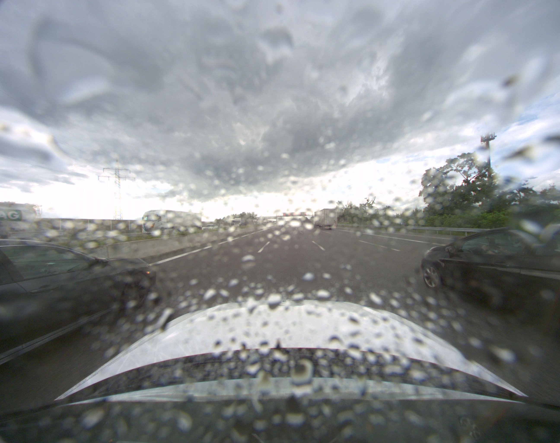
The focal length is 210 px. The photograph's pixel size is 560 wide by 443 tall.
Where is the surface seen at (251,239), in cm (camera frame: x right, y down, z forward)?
(-292, 177, 1898)

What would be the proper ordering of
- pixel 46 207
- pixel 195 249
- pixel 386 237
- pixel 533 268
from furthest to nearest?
1. pixel 46 207
2. pixel 386 237
3. pixel 195 249
4. pixel 533 268

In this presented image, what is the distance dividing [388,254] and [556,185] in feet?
94.9

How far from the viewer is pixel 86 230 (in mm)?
38683

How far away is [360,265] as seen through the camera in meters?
7.32

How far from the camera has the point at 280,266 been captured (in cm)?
725

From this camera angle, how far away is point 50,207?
71.3 ft

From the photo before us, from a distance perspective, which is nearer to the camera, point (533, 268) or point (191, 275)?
point (533, 268)

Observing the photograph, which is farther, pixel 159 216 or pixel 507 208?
pixel 159 216

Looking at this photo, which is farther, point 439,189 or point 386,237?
point 439,189

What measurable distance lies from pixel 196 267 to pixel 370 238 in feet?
51.5

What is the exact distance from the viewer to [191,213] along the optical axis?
43.6m

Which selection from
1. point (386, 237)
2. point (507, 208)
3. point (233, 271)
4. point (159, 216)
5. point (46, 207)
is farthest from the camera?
point (159, 216)

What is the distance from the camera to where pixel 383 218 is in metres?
53.0

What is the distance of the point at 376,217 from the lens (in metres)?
54.1

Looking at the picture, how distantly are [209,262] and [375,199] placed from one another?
66307 millimetres

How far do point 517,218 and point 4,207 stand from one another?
44.7 m

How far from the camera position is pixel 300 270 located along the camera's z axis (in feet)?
21.6

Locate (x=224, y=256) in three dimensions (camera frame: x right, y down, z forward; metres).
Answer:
(-2.76, 1.66, 9.78)

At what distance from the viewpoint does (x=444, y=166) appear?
119 feet

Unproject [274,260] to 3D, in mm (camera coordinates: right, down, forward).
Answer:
(-407, 1606, 8555)

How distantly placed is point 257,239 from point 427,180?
104 ft

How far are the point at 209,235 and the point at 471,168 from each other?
1570 inches
